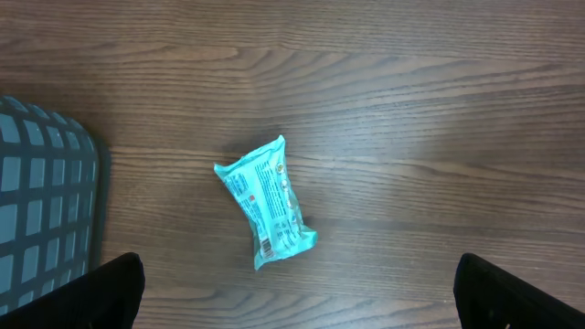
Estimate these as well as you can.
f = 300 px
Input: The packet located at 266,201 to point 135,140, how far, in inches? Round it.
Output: Approximately 7in
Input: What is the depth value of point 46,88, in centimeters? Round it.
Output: Approximately 35cm
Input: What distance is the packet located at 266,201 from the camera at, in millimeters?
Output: Approximately 314mm
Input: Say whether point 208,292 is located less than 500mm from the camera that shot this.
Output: Yes
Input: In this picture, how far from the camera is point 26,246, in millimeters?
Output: Approximately 219mm
